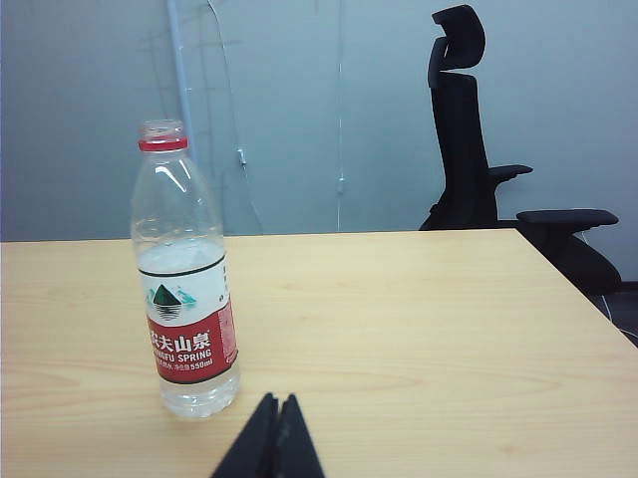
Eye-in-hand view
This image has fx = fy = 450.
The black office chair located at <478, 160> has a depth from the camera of one hundred twenty centimetres.
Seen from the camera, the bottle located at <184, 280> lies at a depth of thirty-one centimetres.
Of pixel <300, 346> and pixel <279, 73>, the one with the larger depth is pixel <279, 73>.
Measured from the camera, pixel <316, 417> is thirty-five centimetres away.
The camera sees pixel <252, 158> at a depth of one hundred eighty-nine centimetres.
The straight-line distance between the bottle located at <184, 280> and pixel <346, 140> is one hundred sixty-one centimetres.
